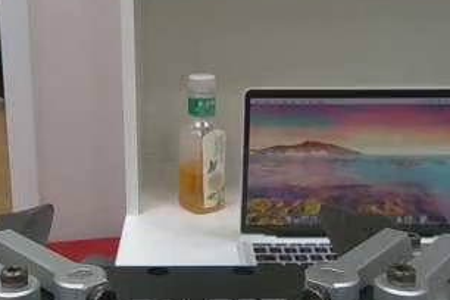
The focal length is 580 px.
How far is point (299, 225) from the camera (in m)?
0.754
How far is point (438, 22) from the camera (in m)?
1.014
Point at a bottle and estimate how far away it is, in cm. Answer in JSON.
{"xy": [203, 140], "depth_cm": 82.7}
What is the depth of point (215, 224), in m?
0.827
